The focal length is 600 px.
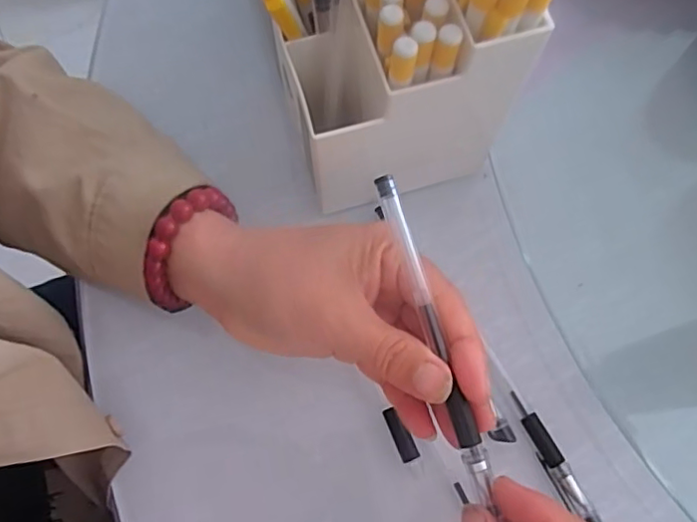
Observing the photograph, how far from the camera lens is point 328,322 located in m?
0.238

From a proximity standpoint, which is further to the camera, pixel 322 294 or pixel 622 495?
pixel 622 495

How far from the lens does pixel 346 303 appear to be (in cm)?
24.2

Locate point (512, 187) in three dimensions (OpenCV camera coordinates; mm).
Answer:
(151, -67, 550)

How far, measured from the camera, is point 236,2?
401 millimetres

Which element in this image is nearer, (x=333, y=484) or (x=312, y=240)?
(x=312, y=240)

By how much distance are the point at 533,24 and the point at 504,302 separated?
15.8cm

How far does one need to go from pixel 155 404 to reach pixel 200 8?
45.8 cm

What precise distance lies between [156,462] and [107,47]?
1.533 feet

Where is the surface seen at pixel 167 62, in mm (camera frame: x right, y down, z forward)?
(-116, -127, 387)

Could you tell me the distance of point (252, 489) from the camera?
66.3 cm

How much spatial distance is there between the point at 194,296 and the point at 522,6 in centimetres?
18.5

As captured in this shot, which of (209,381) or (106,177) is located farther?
(209,381)

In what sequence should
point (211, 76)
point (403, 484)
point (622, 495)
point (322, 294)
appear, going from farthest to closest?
point (403, 484) > point (211, 76) > point (622, 495) > point (322, 294)

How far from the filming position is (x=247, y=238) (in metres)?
0.263

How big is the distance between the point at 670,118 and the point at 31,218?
43.6cm

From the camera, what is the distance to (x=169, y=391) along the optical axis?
2.280 ft

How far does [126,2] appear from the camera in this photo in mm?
402

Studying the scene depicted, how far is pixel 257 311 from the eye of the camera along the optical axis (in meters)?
0.246

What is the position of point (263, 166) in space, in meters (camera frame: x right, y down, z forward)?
(-0.053, -0.059, 0.375)

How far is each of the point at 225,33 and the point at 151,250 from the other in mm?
194

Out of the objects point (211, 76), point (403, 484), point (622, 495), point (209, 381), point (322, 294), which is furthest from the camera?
point (209, 381)

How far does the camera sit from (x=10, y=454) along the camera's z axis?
0.867 ft
